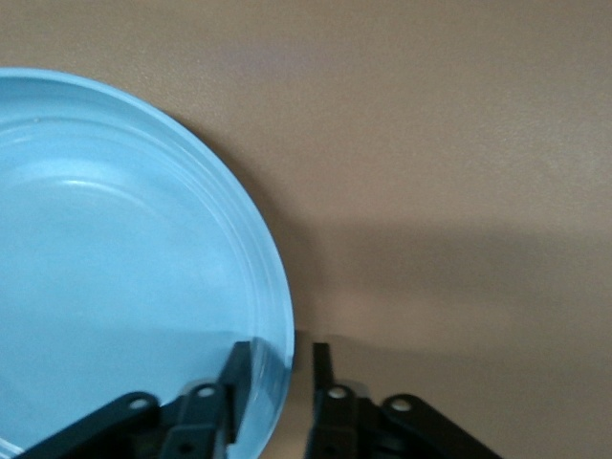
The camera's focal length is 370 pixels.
How far from the blue plate at column 124, row 286 is the spot at column 542, row 238, in inches? Tell me briefly. -> Around 7.1 inches.
How far is it from the spot at column 500, row 122 over to the spot at column 378, row 387, in inches? Answer in a sentence. -> The distance is about 5.0 inches.
How far from the camera would you say the blue plate at column 124, row 286 is, in inches? Tell me briefly. -> 6.3 inches from the camera.
